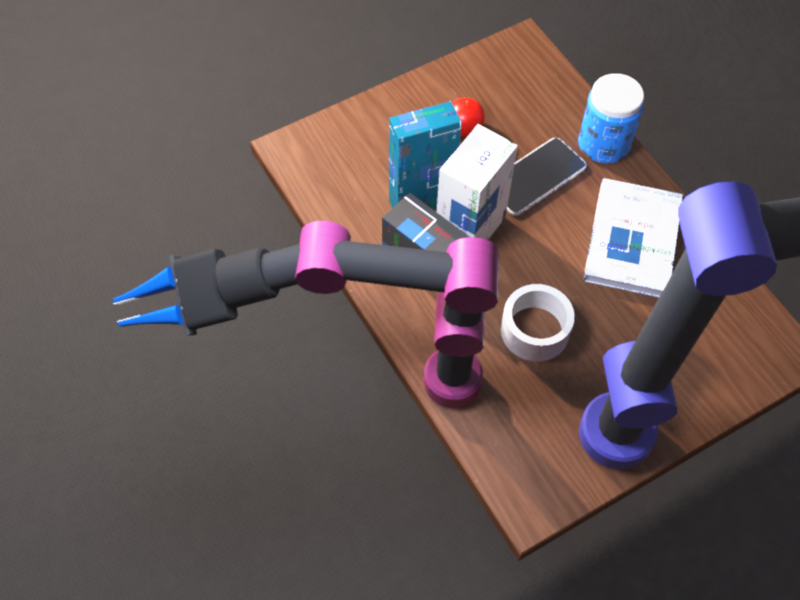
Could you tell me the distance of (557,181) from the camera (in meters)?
1.640

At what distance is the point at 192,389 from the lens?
2181 mm

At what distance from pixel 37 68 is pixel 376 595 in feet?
4.927

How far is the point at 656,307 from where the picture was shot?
3.793 feet

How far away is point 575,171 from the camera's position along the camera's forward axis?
1.650m

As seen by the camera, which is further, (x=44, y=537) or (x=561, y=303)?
(x=44, y=537)

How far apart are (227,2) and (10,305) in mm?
955

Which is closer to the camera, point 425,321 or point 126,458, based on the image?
point 425,321

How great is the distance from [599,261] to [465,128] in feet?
0.966

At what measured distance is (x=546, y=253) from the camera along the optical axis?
1585mm

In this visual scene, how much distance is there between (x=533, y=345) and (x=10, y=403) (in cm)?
119.3

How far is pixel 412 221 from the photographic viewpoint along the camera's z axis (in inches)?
59.77

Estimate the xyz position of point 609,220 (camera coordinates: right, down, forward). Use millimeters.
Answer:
(307, -117, 1592)

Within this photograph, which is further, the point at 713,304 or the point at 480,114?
the point at 480,114

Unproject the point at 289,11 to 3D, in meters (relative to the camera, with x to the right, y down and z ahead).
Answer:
(-0.275, -0.718, 2.701)

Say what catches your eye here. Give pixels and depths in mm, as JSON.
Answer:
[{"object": "phone", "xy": [542, 174], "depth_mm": 1647}, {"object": "box", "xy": [477, 183], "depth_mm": 1433}]

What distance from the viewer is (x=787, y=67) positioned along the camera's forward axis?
263.0cm

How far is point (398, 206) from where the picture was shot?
153.1 centimetres
